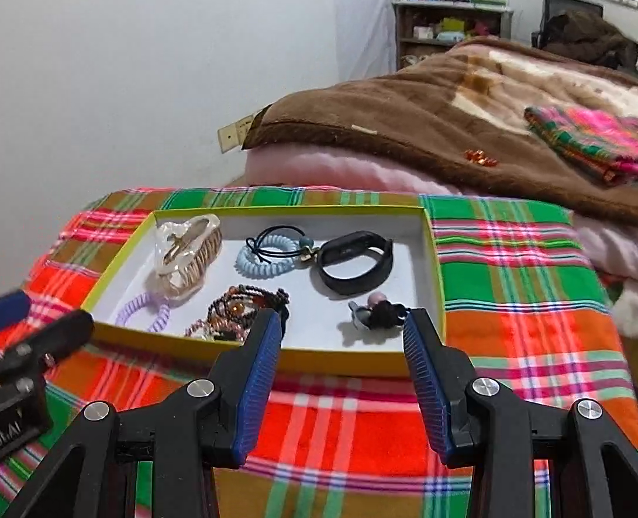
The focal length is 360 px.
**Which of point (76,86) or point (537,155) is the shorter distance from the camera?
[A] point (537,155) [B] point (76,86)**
[A] point (537,155)

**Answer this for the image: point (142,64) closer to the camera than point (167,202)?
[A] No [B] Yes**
[A] No

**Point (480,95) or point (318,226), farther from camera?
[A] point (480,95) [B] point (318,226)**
[A] point (480,95)

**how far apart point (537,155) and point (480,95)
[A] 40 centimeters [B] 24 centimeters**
[B] 24 centimeters

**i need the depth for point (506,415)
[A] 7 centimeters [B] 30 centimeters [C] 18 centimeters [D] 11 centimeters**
[A] 7 centimeters

